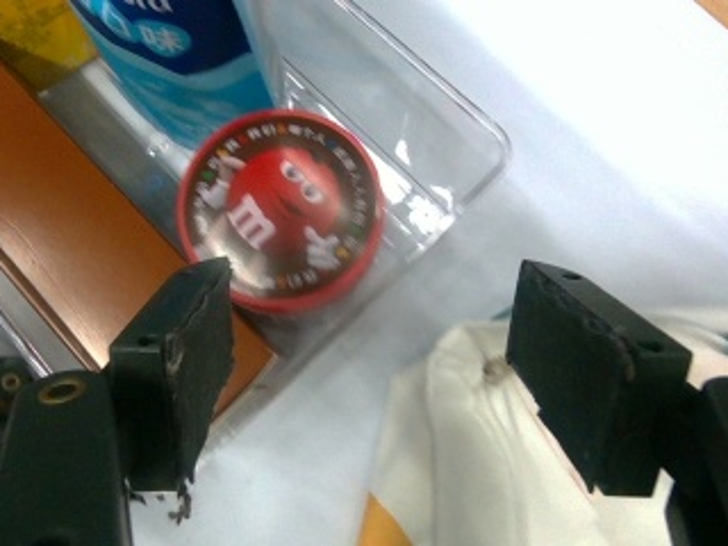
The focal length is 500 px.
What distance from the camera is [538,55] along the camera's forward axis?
0.854 feet

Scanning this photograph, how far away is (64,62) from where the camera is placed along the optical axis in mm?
225

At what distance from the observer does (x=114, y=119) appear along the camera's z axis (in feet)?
0.775

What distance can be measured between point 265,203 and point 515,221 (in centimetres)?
13.7

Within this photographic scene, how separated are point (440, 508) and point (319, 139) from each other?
10.9 centimetres

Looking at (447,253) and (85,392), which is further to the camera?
(447,253)

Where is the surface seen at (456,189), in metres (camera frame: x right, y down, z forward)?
(0.044, -0.040, 0.242)

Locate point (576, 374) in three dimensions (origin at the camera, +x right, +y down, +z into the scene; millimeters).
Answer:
(34, 16, 82)

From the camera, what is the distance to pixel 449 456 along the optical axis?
5.40 inches

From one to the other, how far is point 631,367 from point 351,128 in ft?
0.651

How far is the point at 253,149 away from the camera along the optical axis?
0.150 m

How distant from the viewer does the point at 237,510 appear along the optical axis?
0.206 meters

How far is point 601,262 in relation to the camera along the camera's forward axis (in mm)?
239

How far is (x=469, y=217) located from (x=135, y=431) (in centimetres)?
19.7

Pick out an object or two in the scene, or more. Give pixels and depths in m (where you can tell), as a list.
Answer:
- clear tray (433, 126)
- cloth bag (476, 453): 0.144 m
- red candy tin (285, 224): 0.147 m

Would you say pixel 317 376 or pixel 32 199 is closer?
pixel 32 199

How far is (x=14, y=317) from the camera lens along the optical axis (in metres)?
0.154

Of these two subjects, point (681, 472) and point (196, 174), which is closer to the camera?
point (681, 472)
